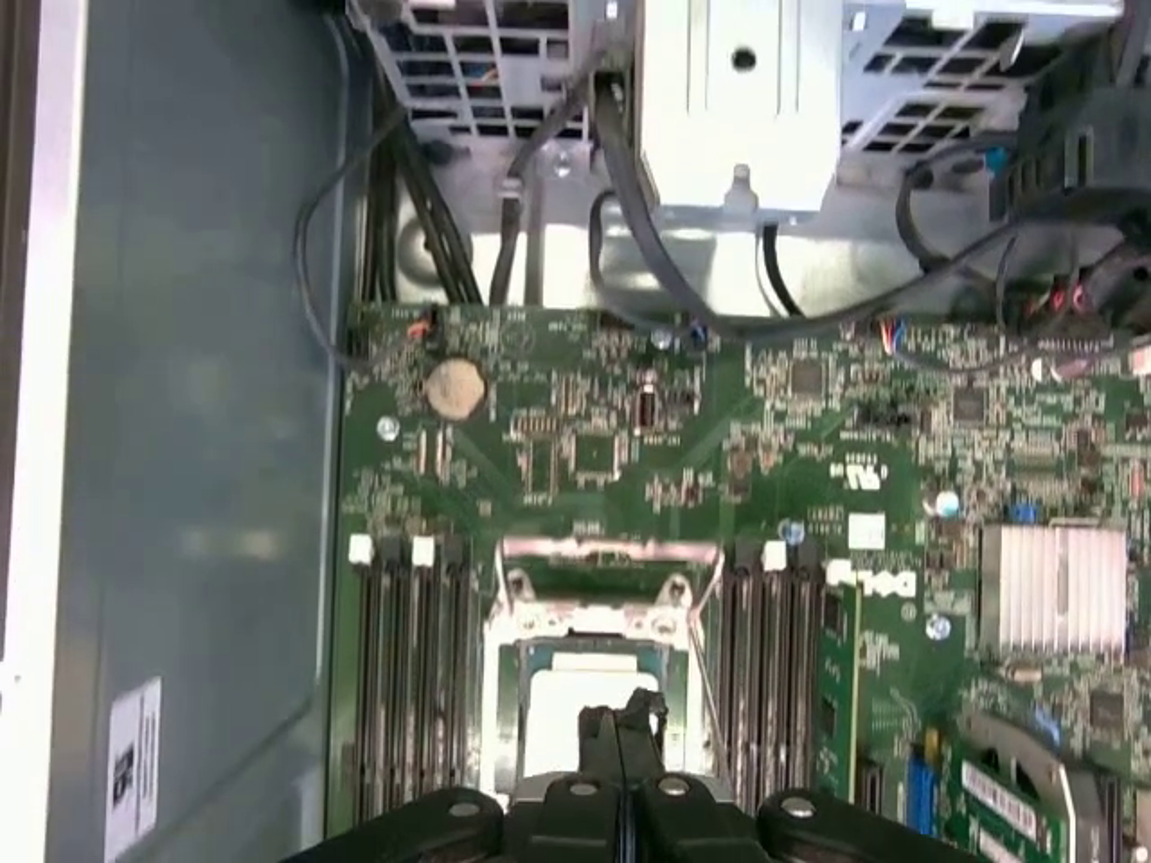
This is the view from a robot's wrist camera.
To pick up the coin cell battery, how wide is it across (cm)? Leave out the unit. 2.2
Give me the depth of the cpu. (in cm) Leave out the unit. 24.0
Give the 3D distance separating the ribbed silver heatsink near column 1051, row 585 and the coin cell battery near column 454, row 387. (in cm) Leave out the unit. 21.6
